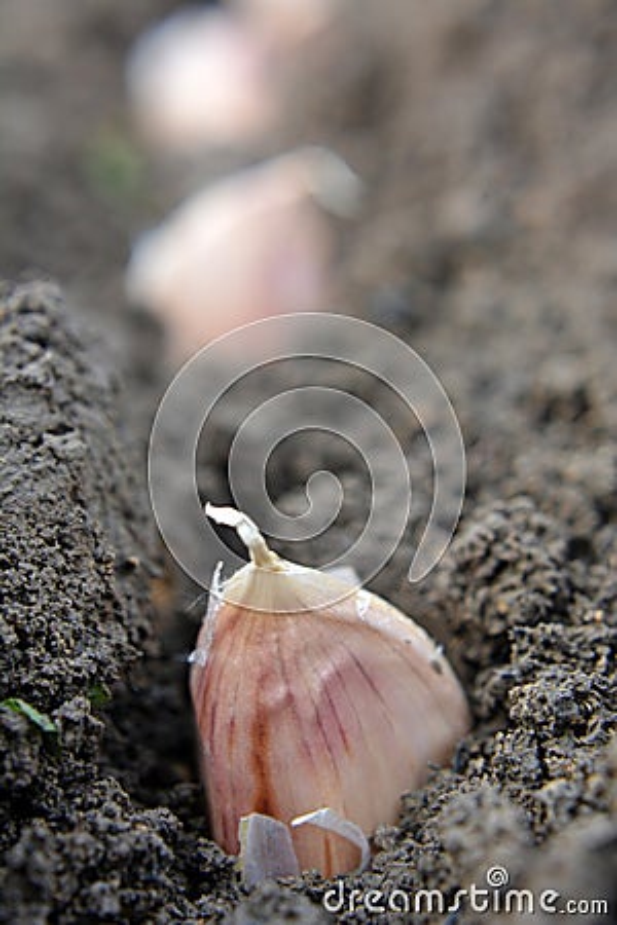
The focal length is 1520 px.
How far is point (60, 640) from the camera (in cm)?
12.8
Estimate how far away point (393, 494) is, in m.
0.167
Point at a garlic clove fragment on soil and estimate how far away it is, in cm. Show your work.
Location: (315, 704)
Edges: (233, 510), (356, 864)
Size in pixels = sqrt((356 - 233)^2 + (864 - 510)^2) = 375 px
True size: about 3.2 cm
Distance from the camera = focal length * true size / size in pixels = 1520 * 3.2 / 375 = 13.0 cm
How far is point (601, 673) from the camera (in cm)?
13.3
